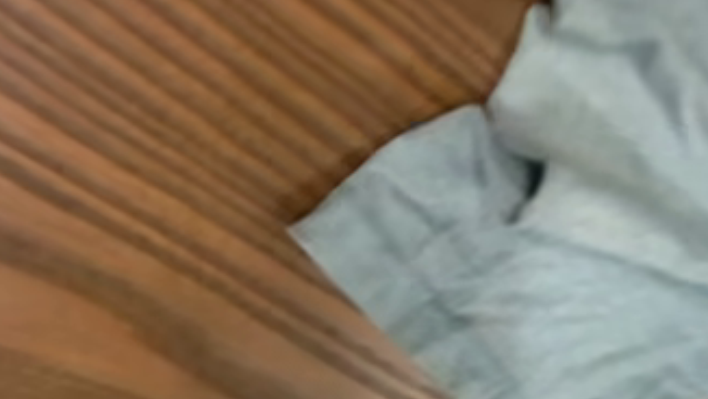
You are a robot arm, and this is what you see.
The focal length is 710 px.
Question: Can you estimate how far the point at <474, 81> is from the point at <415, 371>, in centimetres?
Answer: Somewhere around 10.7 centimetres.

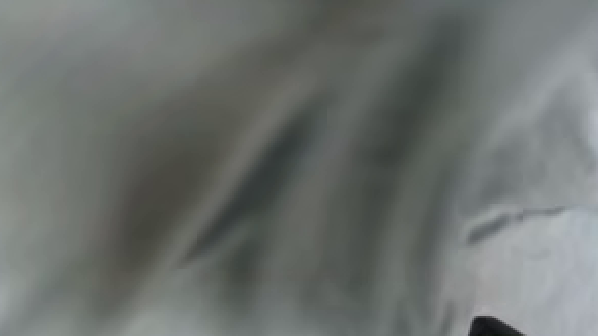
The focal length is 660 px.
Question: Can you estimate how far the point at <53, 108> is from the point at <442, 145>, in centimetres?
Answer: Somewhere around 14.3 centimetres.

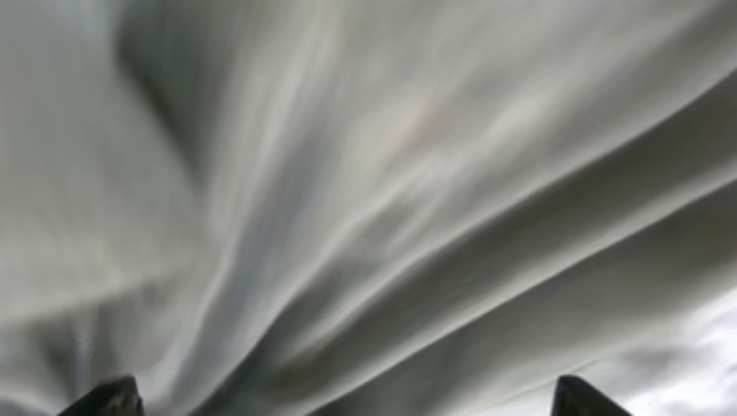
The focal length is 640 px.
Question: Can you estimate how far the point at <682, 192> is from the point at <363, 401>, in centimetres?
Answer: Somewhere around 9.0 centimetres.

